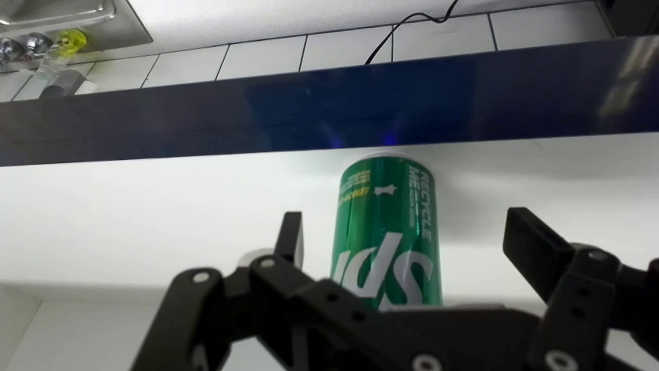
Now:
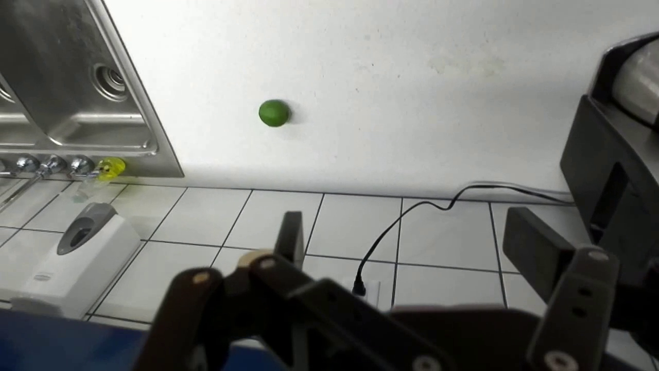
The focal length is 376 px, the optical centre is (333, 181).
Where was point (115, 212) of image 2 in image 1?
[84, 79]
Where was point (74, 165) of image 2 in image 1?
[30, 45]
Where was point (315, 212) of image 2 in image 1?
[300, 54]
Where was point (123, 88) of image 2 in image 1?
out of view
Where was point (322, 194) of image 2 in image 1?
[305, 35]
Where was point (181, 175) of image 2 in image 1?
[149, 40]
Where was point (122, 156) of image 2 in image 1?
[80, 27]
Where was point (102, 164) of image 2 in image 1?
[59, 37]
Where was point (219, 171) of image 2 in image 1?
[189, 27]
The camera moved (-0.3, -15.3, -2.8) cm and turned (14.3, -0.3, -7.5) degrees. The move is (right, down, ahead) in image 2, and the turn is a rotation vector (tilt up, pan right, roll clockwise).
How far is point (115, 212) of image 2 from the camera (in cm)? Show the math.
Match in image 1: (84, 79)
Lens distortion: small
With the camera's turn undone = (84, 79) rotated by (-14.3, 0.3, 7.5) degrees = (107, 146)
Parallax in y = 146 - 212 = -66 px
Pixels from centre = 146 - 181 = -35 px
Depth = (focal length * move down - pixels from centre * move ahead) / parallax = (376 * (-15.3) - (-35) * (-2.8)) / (-66) = (-5752.8 - 98) / (-66) = -5850.8 / (-66) = 88.6 cm
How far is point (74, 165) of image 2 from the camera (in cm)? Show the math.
Match in image 1: (30, 45)
Lens distortion: small
With the camera's turn undone = (30, 45) rotated by (-14.3, 0.3, 7.5) degrees = (66, 110)
Parallax in y = 110 - 165 = -55 px
Pixels from centre = 110 - 181 = -71 px
Depth = (focal length * move down - pixels from centre * move ahead) / parallax = (376 * (-15.3) - (-71) * (-2.8)) / (-55) = (-5752.8 - 198.8) / (-55) = -5951.6 / (-55) = 108.2 cm
